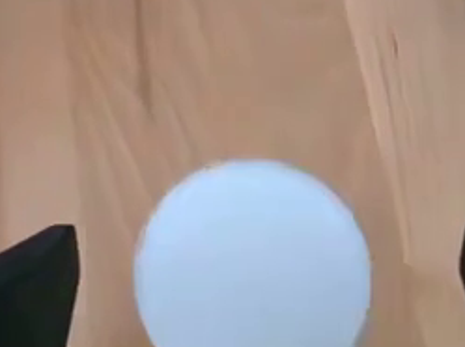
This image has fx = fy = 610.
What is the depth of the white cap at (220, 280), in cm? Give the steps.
Physical size ~ 4.3 cm
Edges: (135, 280), (368, 280)
Size in pixels = 368 - 135 = 233 px
Distance = focal length * physical size / size in pixels = 610 * 4.3 / 233 = 11.3 cm
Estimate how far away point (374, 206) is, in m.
0.184
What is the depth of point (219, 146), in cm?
19.0
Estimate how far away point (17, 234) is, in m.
0.182
